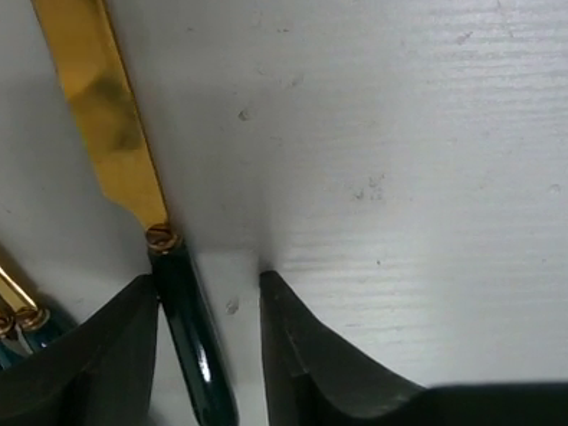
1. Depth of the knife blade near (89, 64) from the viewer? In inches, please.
4 inches
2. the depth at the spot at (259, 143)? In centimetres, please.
12 centimetres
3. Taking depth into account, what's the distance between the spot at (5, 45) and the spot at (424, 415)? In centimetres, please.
10 centimetres
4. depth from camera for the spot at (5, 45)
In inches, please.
4 inches
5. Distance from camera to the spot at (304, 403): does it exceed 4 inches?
no
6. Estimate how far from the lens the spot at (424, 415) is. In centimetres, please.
3 centimetres
